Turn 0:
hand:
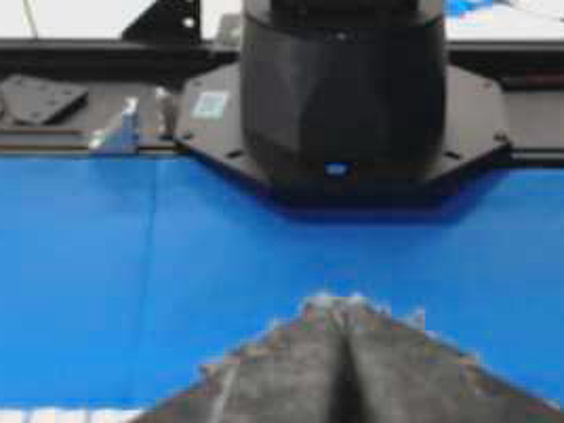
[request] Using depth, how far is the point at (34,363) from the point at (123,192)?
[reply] 16.8 centimetres.
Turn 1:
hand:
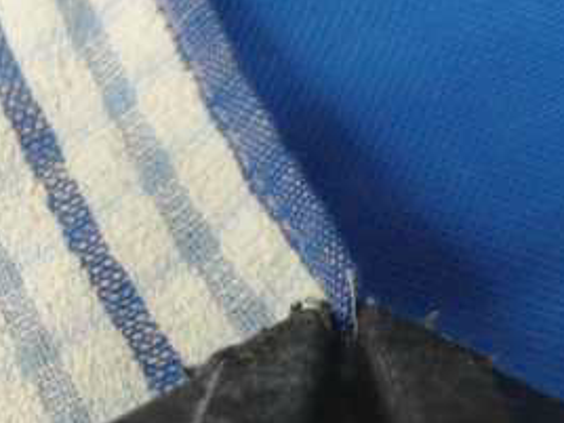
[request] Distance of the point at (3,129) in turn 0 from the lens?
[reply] 85.6 centimetres.
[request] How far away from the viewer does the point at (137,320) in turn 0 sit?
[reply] 66.7 centimetres.
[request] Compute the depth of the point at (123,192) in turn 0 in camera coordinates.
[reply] 78.1 centimetres.
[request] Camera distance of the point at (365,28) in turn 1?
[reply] 16.9 centimetres.
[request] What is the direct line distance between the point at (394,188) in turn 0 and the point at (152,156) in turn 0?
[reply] 15.6 centimetres.
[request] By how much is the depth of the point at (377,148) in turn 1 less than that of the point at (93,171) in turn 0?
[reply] 63.9 centimetres.
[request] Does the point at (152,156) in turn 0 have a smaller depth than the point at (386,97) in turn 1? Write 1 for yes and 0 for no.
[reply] 0
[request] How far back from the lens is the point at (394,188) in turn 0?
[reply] 75.7 centimetres.
